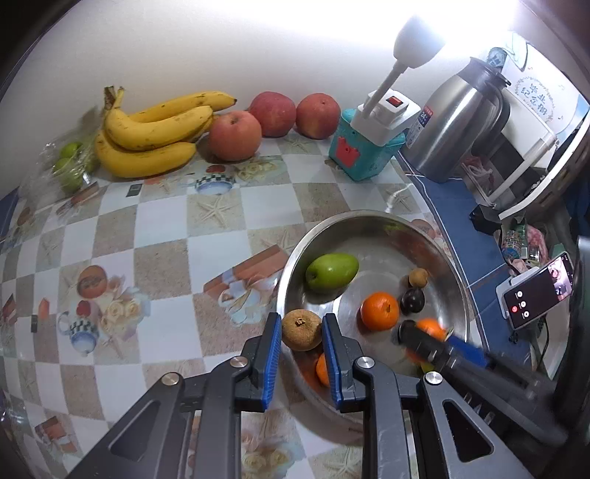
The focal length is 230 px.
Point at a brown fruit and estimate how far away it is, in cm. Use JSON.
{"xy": [301, 329], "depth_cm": 12.3}
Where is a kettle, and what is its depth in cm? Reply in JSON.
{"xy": [461, 122], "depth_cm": 26.2}
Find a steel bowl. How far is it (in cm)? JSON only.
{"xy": [295, 258], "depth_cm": 20.5}
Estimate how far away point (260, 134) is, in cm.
26.4
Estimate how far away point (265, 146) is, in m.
0.309
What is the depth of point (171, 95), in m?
0.260
